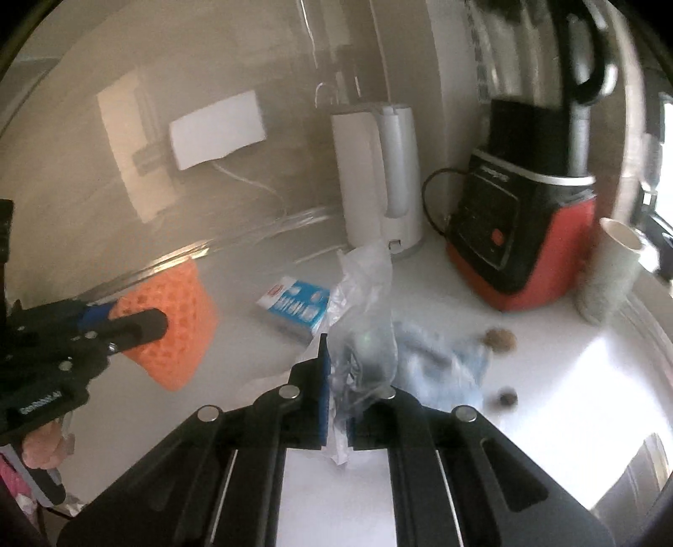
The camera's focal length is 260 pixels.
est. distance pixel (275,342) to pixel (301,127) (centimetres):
41
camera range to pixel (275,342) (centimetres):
34
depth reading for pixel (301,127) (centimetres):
46
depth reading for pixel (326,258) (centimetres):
47
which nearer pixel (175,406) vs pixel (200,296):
pixel (200,296)
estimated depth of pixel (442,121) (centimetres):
34
